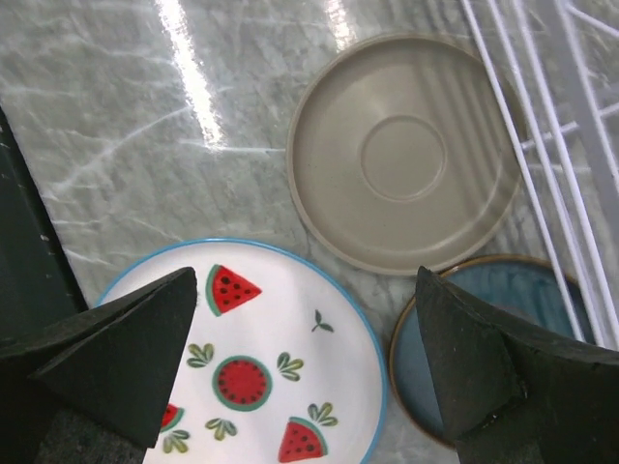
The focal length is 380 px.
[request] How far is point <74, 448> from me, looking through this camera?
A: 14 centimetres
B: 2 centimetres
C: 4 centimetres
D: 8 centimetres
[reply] D
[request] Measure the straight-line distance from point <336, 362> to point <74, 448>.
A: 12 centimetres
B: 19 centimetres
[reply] B
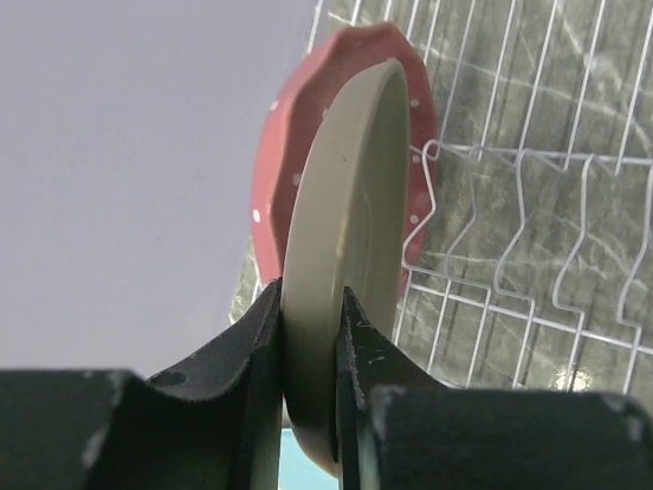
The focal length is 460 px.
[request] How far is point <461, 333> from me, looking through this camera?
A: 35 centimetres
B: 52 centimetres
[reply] A
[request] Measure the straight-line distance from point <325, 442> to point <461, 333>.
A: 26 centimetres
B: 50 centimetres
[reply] A
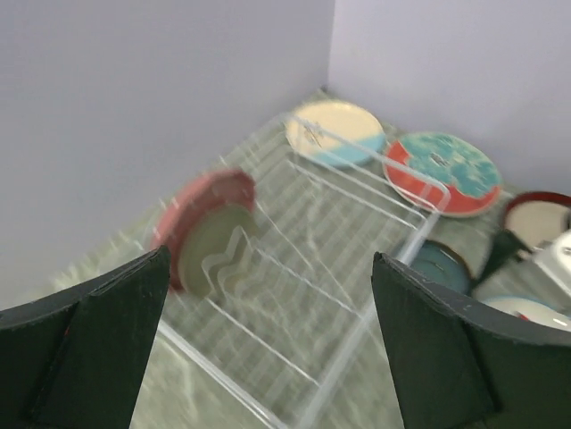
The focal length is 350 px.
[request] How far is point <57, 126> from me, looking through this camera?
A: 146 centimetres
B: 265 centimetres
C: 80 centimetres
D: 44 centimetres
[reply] D
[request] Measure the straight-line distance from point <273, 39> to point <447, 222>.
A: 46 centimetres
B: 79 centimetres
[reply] A
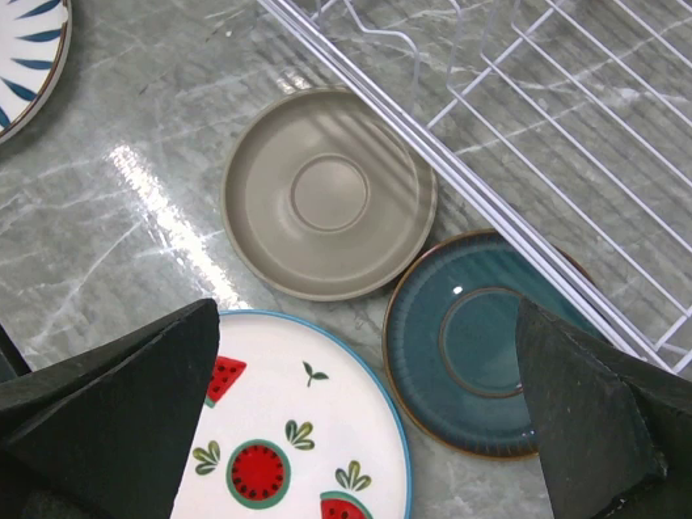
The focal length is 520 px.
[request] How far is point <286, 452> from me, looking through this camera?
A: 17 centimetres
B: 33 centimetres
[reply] B
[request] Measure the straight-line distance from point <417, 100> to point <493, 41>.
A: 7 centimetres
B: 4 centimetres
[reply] A
